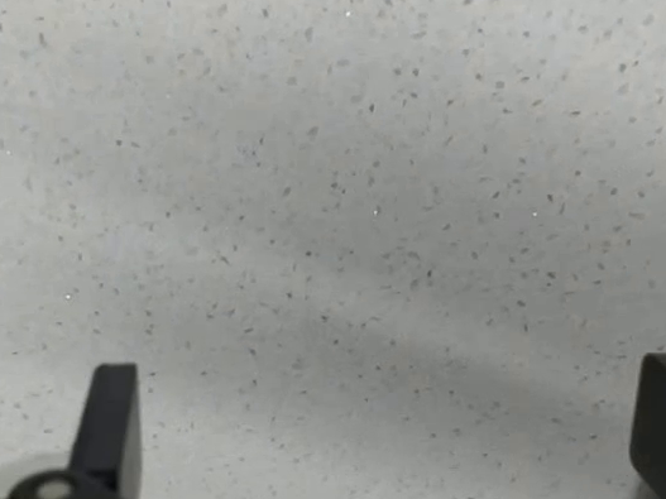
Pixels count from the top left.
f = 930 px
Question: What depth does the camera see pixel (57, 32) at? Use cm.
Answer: Pixel (57, 32) has a depth from the camera of 30.9 cm.

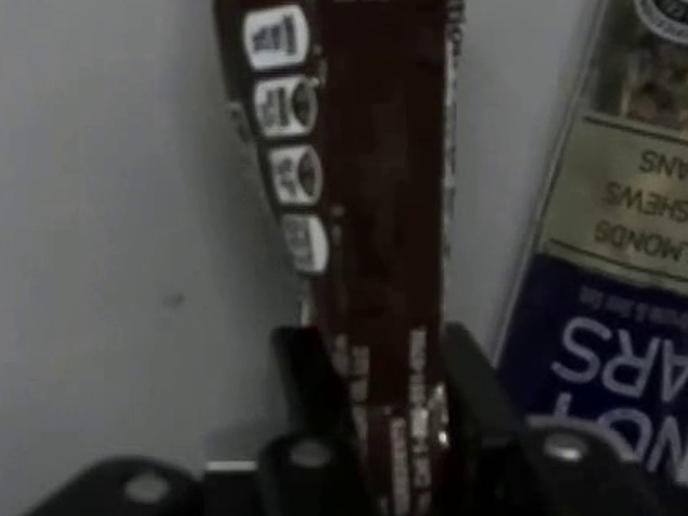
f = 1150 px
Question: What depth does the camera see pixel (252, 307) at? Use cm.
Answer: Pixel (252, 307) has a depth from the camera of 19.5 cm.

